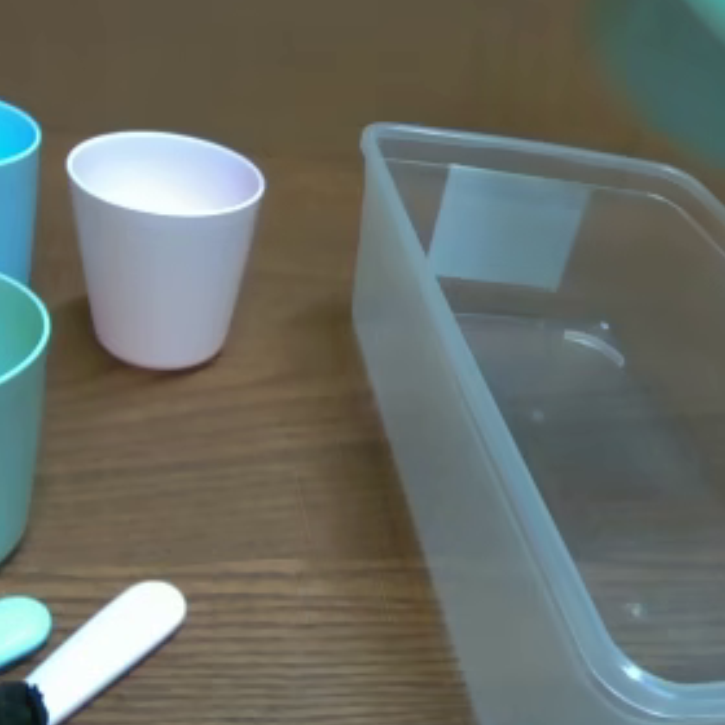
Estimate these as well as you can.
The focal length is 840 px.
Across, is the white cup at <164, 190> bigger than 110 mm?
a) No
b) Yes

a

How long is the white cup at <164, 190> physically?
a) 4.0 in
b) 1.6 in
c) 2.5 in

a

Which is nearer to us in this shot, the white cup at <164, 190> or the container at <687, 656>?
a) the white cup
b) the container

b

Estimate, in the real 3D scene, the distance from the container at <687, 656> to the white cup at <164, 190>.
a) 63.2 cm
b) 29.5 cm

b

